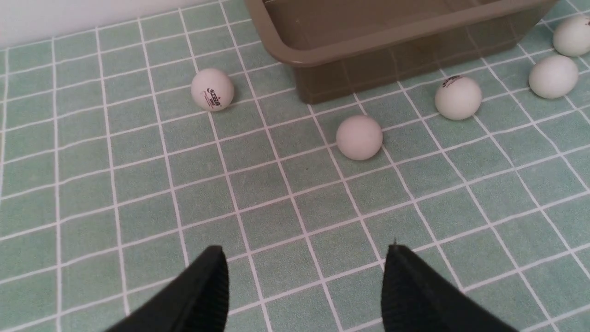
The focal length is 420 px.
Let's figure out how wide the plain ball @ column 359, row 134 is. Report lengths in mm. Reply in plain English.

A gripper closing on the plain ball @ column 359, row 134 needs an opening of about 39mm.

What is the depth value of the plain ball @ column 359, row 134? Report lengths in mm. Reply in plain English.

The plain ball @ column 359, row 134 has a depth from the camera of 348mm.

